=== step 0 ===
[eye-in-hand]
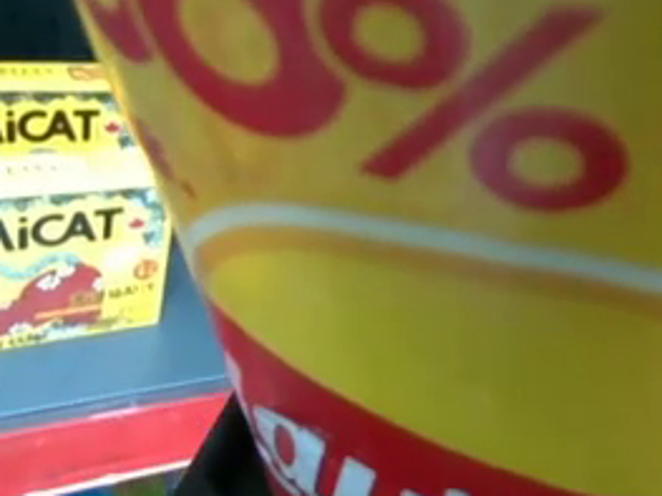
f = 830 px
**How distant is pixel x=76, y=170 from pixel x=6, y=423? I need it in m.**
Around 0.132 m, point to point.

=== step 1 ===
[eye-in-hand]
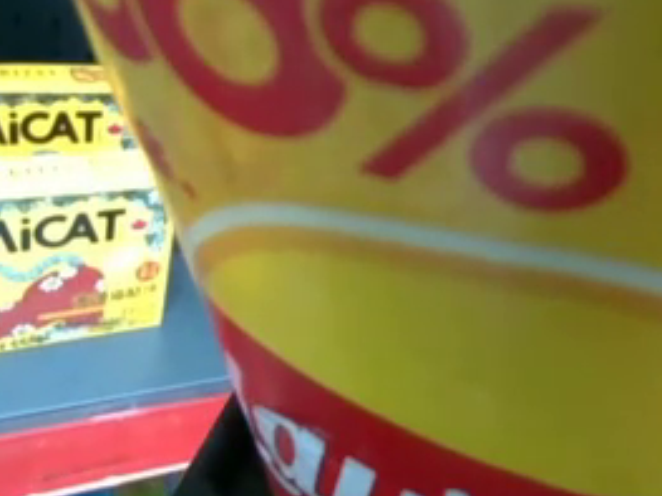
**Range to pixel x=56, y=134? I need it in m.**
I'd say 0.518 m.

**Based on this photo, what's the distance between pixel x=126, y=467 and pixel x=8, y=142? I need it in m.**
Somewhere around 0.195 m.

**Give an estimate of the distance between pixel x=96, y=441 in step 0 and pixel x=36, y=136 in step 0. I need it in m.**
Estimated: 0.178 m.

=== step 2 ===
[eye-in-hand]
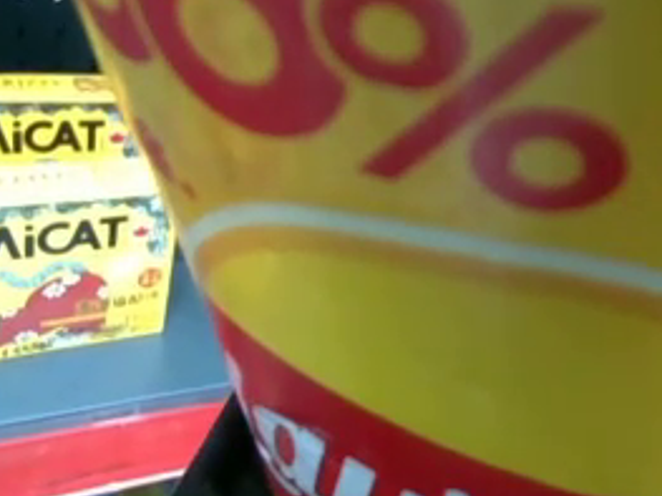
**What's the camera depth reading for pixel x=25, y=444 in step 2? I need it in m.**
I'd estimate 0.448 m.

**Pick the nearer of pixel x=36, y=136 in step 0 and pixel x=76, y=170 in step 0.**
Pretty sure it's pixel x=76, y=170 in step 0.

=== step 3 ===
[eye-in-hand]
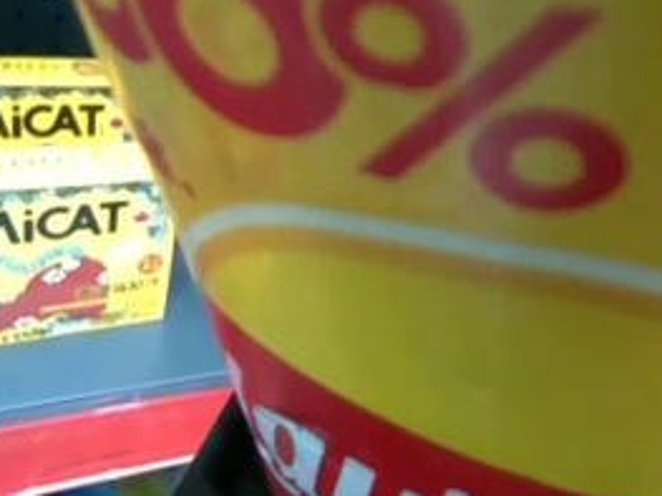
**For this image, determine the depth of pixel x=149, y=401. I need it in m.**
That's 0.469 m.

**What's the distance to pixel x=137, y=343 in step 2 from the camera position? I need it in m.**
I'd estimate 0.507 m.

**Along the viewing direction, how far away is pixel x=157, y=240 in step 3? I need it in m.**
Its depth is about 0.479 m.

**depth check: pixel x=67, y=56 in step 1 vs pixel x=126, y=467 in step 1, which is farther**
The farther one is pixel x=67, y=56 in step 1.

